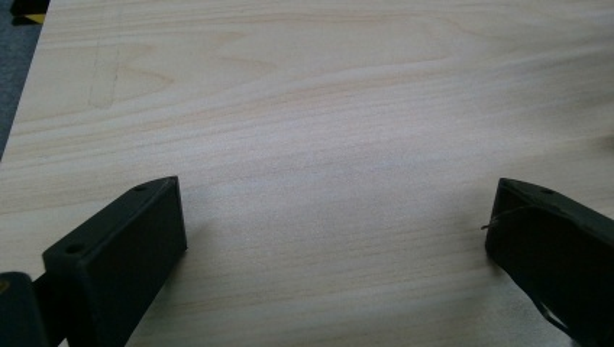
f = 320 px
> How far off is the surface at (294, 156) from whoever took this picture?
4.5 in
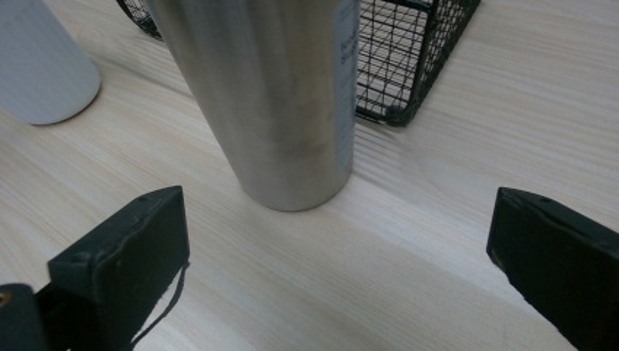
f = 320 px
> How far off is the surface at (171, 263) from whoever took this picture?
3.0 in
